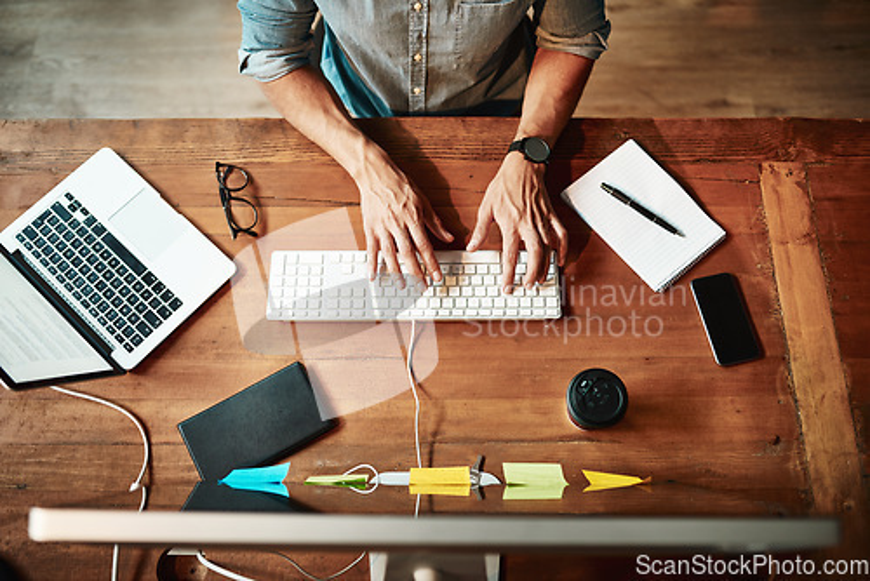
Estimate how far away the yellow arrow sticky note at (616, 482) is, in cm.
87.7
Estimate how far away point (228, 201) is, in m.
1.043
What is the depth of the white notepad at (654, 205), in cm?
101.7
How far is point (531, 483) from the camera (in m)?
0.882
